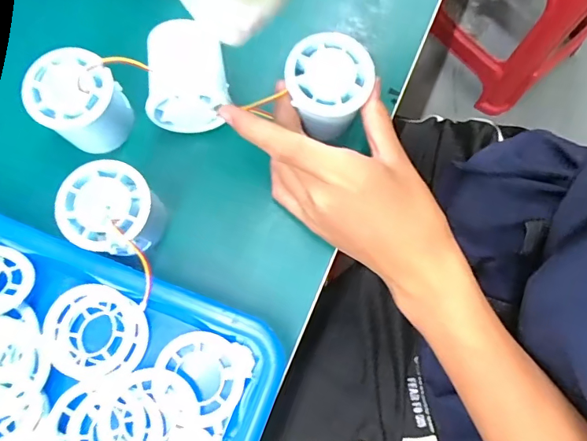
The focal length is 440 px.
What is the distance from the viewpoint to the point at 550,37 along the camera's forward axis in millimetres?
934

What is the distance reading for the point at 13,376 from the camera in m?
0.270

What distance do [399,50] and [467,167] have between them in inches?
6.77

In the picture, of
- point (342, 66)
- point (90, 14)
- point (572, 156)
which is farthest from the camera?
point (572, 156)

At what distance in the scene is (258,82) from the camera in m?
0.359

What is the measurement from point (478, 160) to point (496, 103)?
0.731m

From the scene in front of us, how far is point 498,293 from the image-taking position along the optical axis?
0.395m

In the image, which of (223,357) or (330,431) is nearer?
(223,357)

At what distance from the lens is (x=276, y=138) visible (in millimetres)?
258

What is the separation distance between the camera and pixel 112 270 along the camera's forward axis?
28.0 centimetres

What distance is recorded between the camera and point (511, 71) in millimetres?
1007

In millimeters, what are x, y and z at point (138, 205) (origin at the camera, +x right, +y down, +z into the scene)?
(-96, -9, 272)

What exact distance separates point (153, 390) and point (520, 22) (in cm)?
135.3

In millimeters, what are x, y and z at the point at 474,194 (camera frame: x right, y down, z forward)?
(188, -27, 456)

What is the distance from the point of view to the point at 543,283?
0.315m

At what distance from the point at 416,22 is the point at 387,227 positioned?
0.605 feet

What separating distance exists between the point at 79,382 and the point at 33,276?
0.078 meters

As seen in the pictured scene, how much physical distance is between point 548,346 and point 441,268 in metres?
0.105

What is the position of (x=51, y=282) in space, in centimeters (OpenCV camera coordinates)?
(-16.6, 4.2, 30.1)

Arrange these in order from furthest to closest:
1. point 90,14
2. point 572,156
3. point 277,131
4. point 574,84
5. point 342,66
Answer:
point 574,84
point 572,156
point 90,14
point 342,66
point 277,131

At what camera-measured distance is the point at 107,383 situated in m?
0.282

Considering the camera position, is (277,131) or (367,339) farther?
(367,339)

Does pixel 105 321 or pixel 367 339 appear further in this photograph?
pixel 367 339
